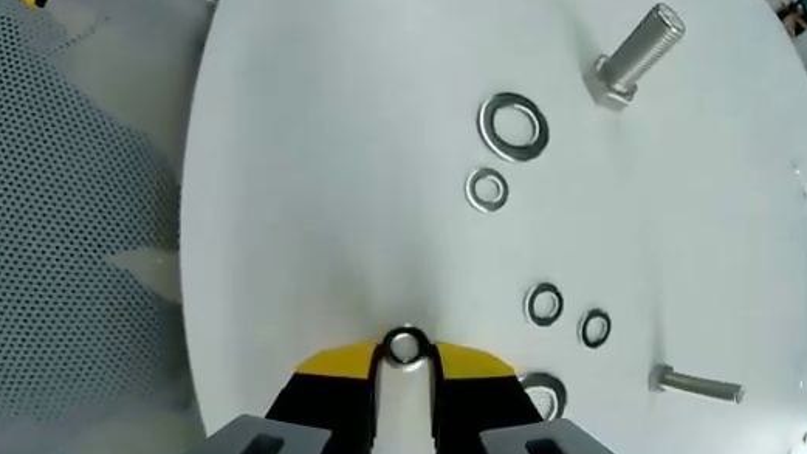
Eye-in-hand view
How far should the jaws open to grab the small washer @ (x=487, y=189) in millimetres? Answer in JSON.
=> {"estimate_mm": 18}
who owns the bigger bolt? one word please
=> unknown
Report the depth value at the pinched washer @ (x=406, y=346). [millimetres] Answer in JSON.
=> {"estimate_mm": 118}
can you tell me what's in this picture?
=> a gripper with yellow and black fingers is holding a metal ring over a round white surface with washers and two bolts on it.
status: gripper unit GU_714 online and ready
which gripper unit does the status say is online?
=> GU_714
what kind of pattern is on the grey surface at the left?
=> lots of small dark dots
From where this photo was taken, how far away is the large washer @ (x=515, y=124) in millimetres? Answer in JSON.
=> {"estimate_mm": 141}
